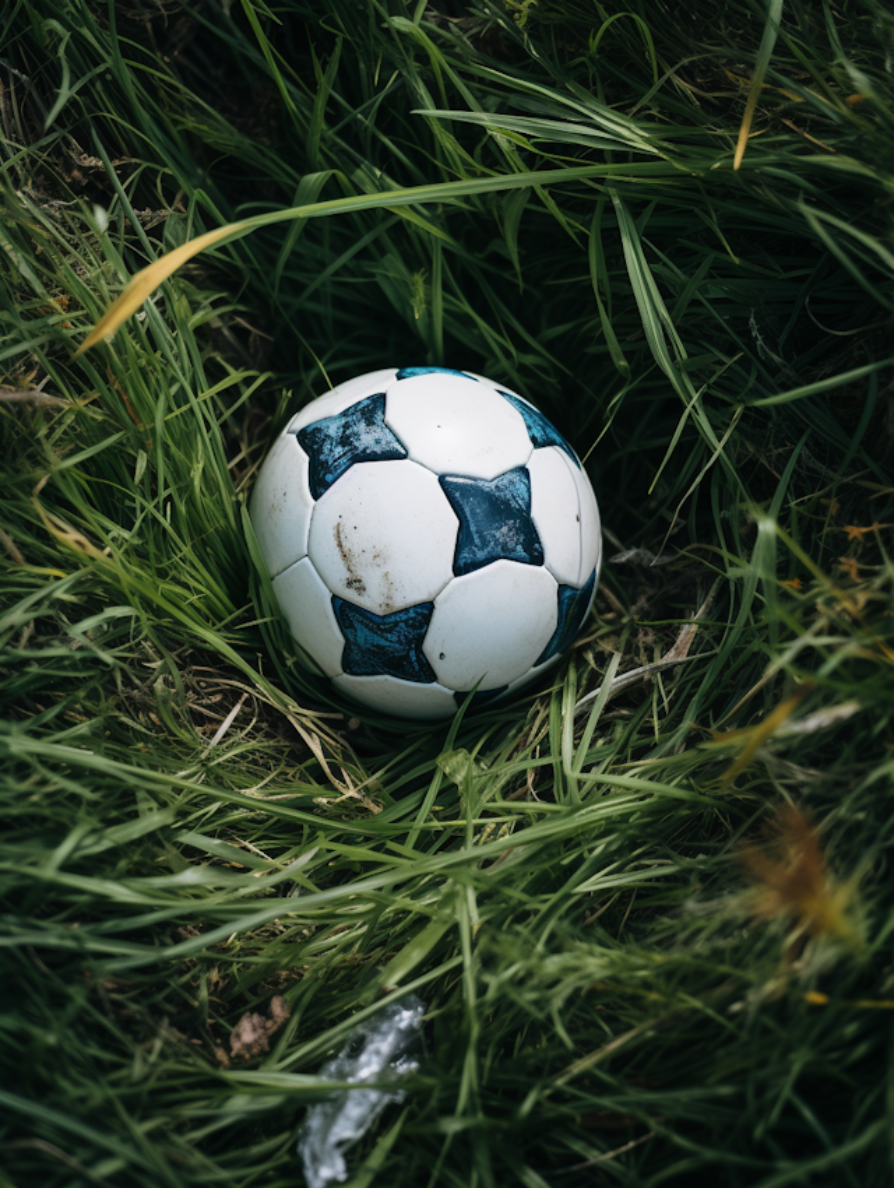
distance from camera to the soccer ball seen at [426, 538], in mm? Approximately 608 millimeters.
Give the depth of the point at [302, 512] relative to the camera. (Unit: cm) Approximately 63.5 centimeters.
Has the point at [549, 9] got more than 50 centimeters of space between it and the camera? Yes.
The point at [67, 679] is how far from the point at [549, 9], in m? Approximately 0.538 meters.
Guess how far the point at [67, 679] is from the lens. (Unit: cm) Approximately 60.0 centimeters.
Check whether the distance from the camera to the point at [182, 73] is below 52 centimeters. No.
